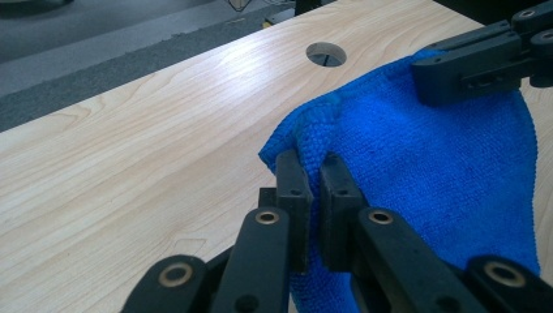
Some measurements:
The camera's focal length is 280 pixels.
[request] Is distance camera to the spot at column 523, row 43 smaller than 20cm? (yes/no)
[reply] Yes.
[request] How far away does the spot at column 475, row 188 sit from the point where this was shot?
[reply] About 12.3cm.
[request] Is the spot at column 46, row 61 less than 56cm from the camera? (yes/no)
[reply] No.
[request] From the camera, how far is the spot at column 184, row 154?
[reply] About 24.2cm.
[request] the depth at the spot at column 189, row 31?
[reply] About 131.9cm.
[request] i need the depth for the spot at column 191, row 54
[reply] About 122.6cm.
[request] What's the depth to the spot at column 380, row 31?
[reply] About 37.9cm.
